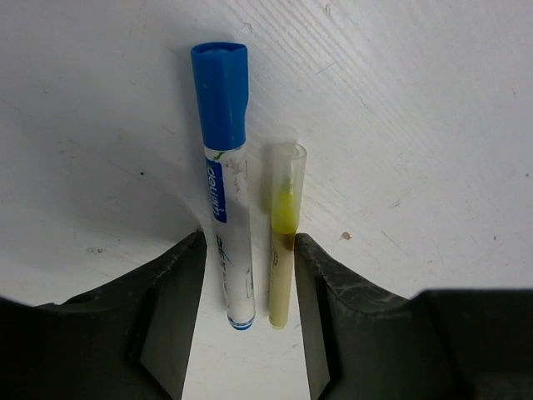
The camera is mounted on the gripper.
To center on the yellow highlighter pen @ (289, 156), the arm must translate right.
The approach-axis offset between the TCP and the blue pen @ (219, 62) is 0.3in.
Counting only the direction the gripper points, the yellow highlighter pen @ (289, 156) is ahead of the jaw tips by 0.5in.
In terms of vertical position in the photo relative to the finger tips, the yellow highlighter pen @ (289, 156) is further up.
